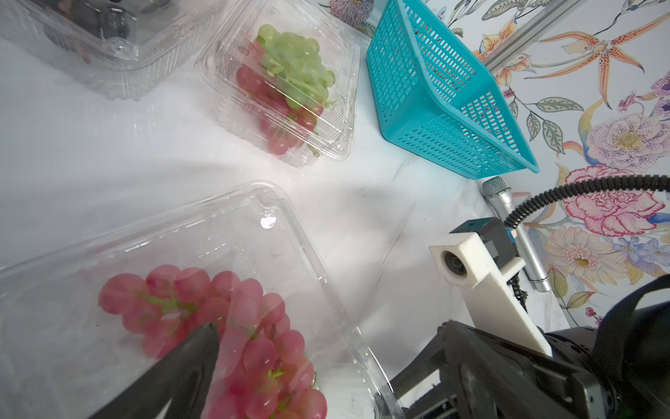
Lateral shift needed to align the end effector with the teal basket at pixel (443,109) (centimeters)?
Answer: 12.8 cm to the right
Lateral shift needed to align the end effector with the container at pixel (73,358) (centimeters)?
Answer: 13.1 cm to the left
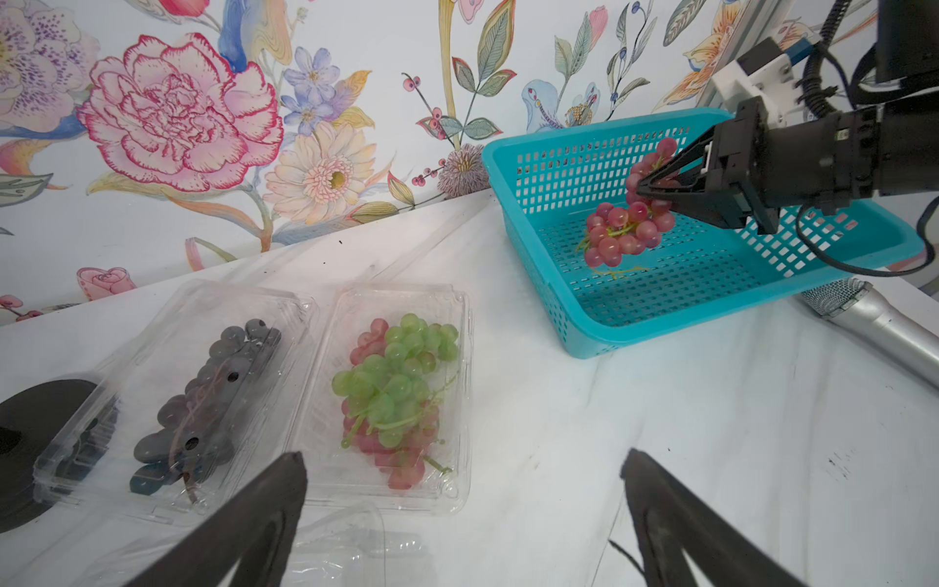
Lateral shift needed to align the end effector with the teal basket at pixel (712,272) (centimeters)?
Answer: 30.1 cm to the right
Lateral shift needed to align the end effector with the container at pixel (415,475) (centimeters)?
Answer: 3.9 cm to the left
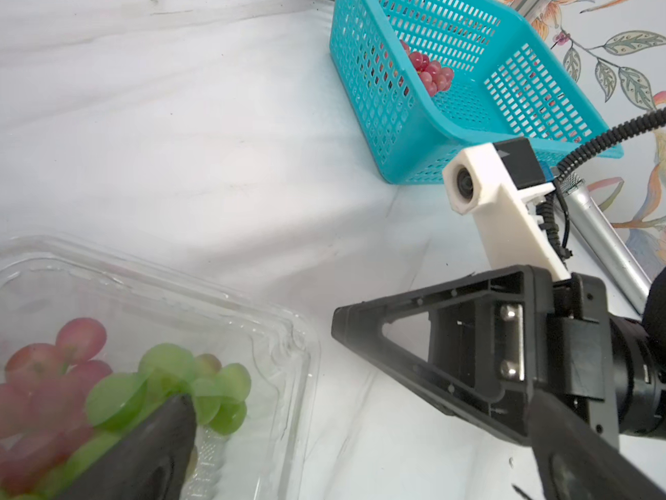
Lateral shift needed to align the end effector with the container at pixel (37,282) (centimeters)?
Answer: 16.5 cm to the left
